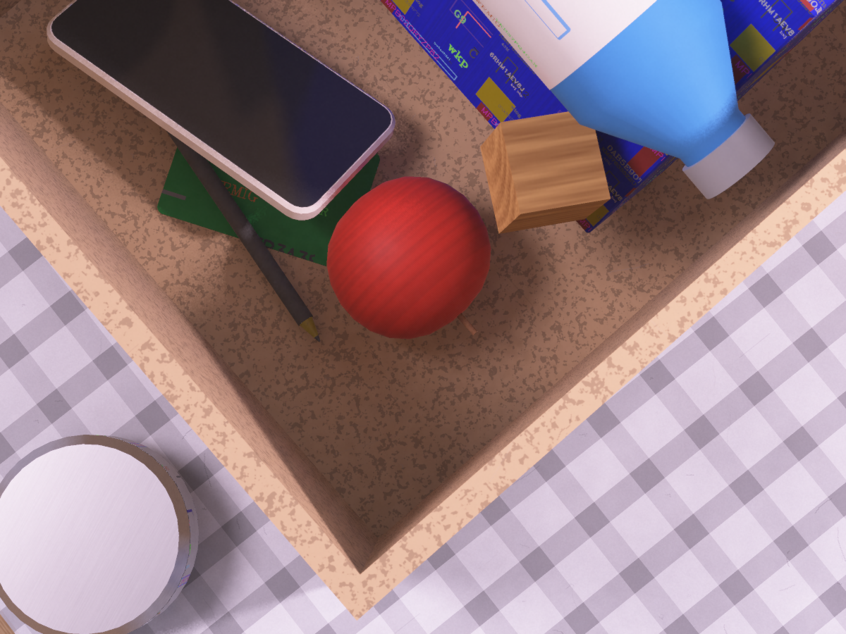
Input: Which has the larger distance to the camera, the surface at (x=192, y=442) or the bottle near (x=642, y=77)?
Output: the surface at (x=192, y=442)
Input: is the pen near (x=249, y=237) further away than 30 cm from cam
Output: yes
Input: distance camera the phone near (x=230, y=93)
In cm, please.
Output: about 68.3 cm
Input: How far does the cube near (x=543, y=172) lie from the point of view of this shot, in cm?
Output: about 61.5 cm
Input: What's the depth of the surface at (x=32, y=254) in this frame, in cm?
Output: about 71.2 cm
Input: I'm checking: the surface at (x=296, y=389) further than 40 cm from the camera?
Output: yes
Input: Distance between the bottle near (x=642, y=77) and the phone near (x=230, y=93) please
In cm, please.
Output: about 21.4 cm
